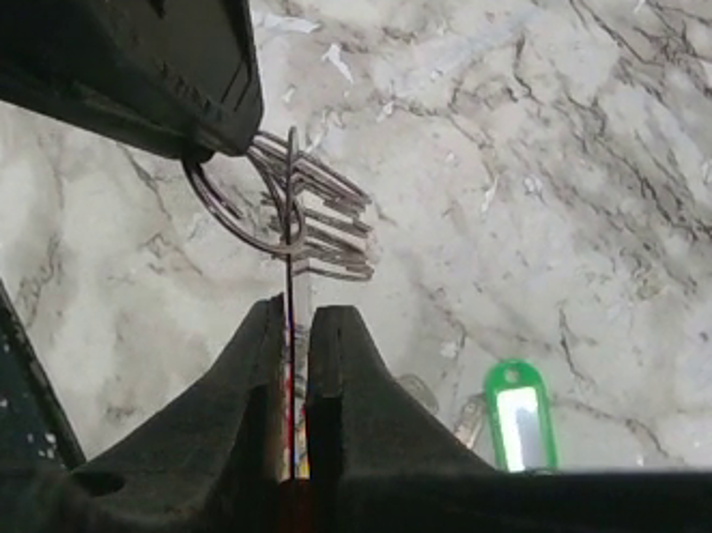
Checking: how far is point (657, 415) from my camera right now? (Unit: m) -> 0.320 metres
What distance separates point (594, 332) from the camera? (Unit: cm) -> 32.7 centimetres
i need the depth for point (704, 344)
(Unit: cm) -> 32.1 centimetres
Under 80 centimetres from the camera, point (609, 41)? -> yes
